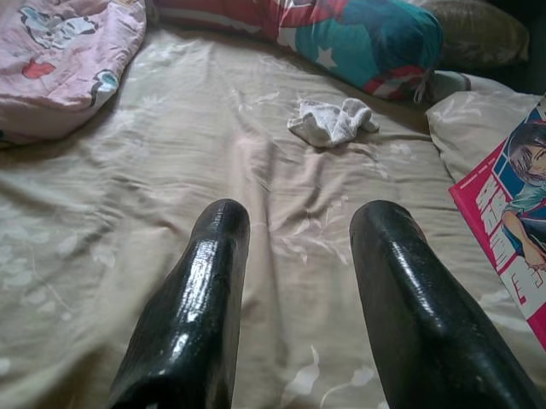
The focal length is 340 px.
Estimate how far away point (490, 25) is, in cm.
88.2
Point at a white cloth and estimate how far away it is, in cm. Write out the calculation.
Location: (333, 122)
Edges: (287, 126), (372, 121)
Size in pixels = sqrt((372 - 287)^2 + (126 - 121)^2) = 85 px
Physical size ≈ 18.3 cm
Distance = focal length * physical size / size in pixels = 340 * 18.3 / 85 = 73.2 cm
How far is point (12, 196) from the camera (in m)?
0.45
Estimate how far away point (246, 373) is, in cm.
32.2
